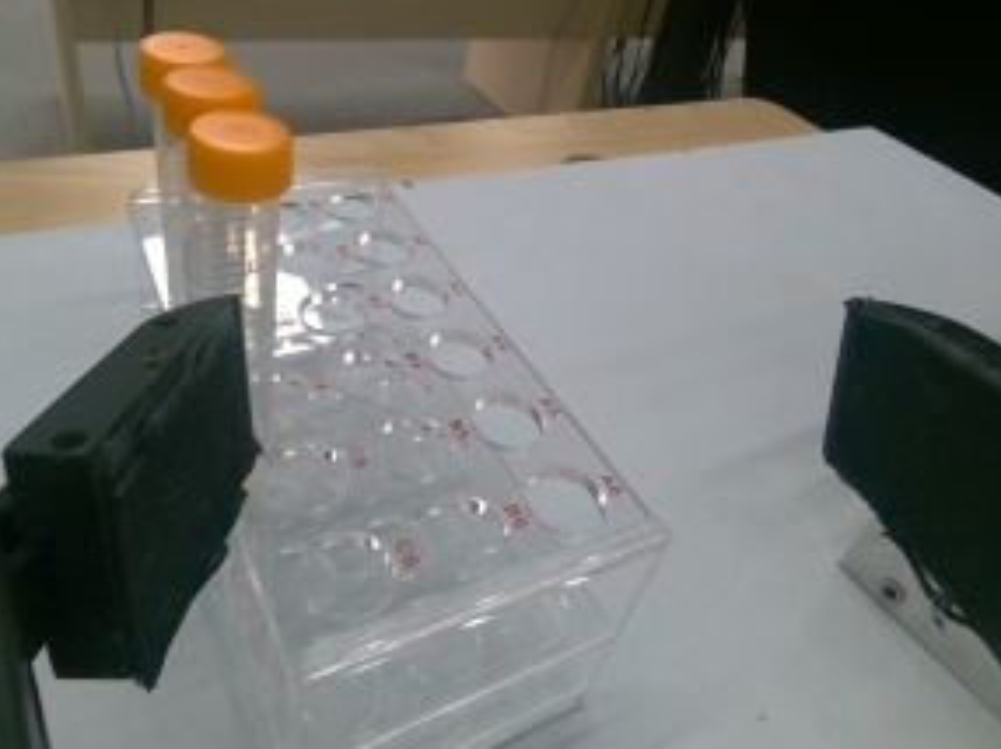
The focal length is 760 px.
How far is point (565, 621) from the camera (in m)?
0.17
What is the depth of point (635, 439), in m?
0.28
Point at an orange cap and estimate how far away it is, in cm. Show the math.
Location: (236, 138)
Opposite edges: (190, 157), (292, 157)
Span in the image = 292 - 190 = 102 px
Actual span ≈ 1.9 cm
Distance from the camera = focal length · actual span / span in the image = 760 · 1.9 / 102 = 14.2 cm
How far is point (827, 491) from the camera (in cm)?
27.1
